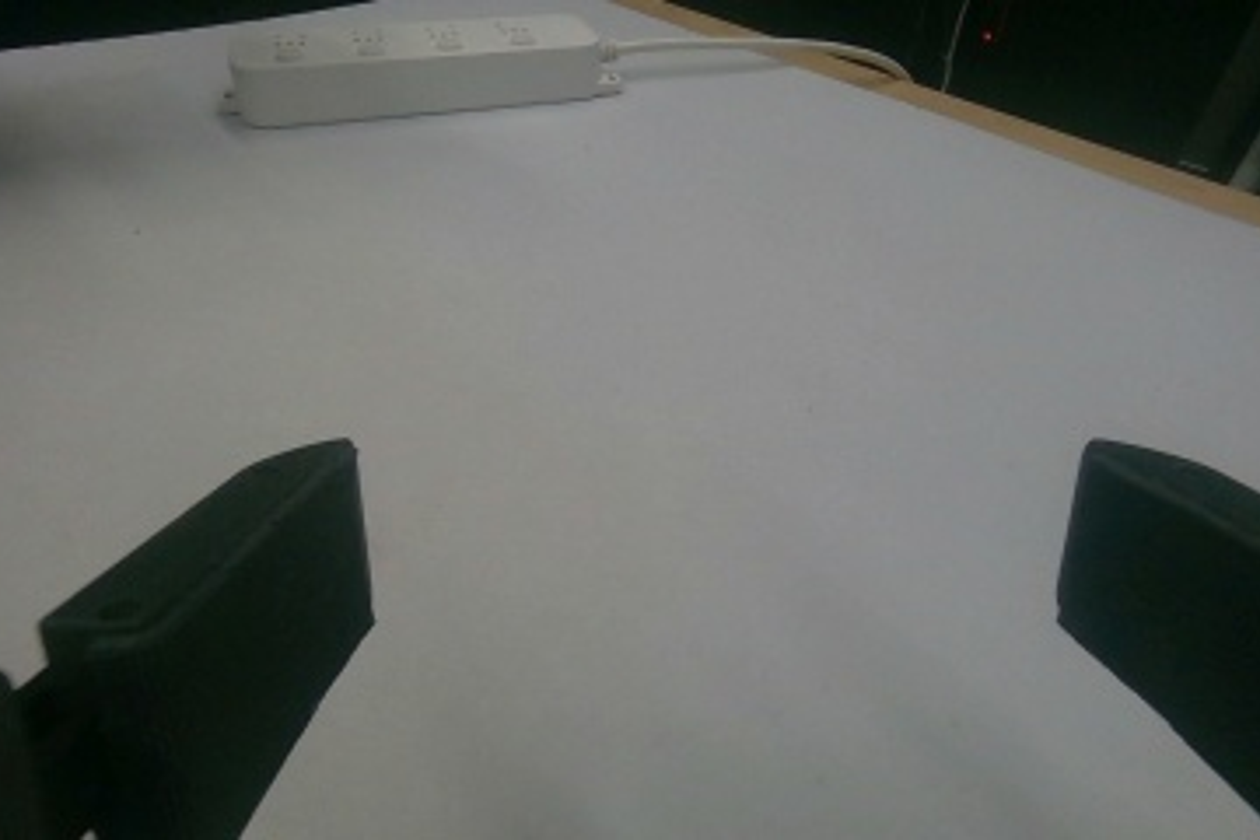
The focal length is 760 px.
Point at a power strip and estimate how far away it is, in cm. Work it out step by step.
Pixel: (491, 61)
Opposite edges: (234, 83), (600, 51)
Size in pixels = √((600 - 234)² + (83 - 51)²) = 367 px
Physical size ≈ 19.8 cm
Distance from the camera = focal length · physical size / size in pixels = 760 · 19.8 / 367 = 41.0 cm
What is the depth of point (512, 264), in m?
0.312
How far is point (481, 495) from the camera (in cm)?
21.6
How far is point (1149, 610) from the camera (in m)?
0.080
